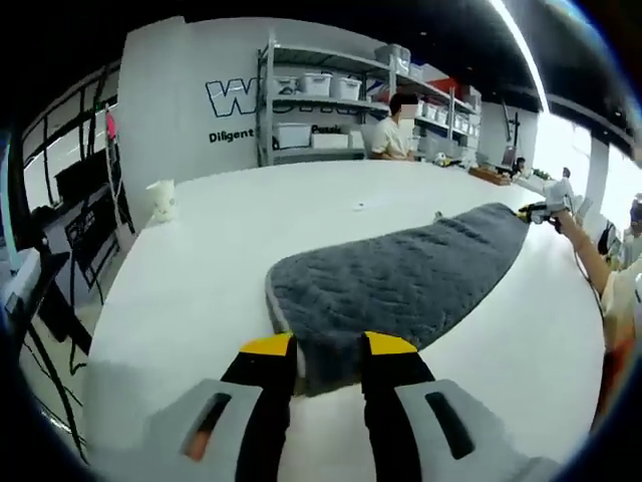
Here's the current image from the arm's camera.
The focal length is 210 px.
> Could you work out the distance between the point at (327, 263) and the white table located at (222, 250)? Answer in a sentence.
The point at (327, 263) and the white table located at (222, 250) are 16.0 cm apart.
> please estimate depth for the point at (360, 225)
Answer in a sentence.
The camera sees the point at (360, 225) at a depth of 37.0 cm.
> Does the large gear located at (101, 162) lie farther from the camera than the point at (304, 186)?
This image doesn't seem to have a large gear in it.
